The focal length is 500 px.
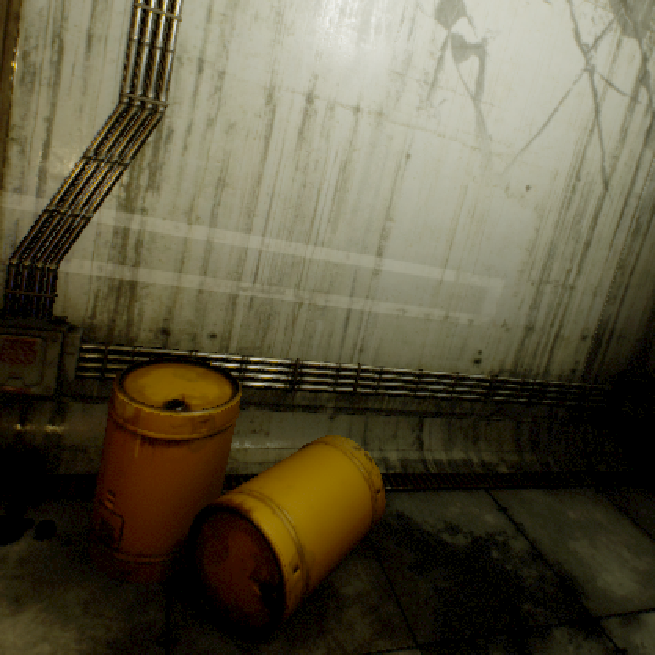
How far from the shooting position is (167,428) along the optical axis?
10.3ft

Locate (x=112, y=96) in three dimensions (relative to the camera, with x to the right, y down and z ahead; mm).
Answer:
(-1586, -1732, 3703)

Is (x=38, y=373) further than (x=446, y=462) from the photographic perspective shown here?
No

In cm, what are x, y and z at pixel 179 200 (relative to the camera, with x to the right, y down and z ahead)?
(-118, -105, 409)

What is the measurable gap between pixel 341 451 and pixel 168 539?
48.7 inches

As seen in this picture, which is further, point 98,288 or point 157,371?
point 98,288

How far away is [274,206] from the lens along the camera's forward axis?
14.1ft

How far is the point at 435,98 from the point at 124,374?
3.40 meters

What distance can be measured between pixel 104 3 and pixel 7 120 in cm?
108

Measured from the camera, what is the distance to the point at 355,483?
370cm

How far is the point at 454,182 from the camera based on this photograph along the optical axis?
15.2ft

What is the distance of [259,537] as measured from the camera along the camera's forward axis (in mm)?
3085

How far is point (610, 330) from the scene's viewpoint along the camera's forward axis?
5.85 metres

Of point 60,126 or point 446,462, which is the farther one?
point 446,462

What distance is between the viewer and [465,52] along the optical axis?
4193 mm

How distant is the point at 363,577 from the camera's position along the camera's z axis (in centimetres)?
390

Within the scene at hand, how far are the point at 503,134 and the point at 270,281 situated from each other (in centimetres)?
265

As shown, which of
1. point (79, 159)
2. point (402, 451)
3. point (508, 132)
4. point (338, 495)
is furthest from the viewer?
point (402, 451)

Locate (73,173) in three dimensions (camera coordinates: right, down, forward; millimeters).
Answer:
(-1875, -1169, 3809)

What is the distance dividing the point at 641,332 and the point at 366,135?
4.36 metres

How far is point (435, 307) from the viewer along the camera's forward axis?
5090 millimetres

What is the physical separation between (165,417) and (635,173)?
529cm

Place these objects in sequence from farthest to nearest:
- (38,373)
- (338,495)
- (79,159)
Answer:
1. (38,373)
2. (79,159)
3. (338,495)
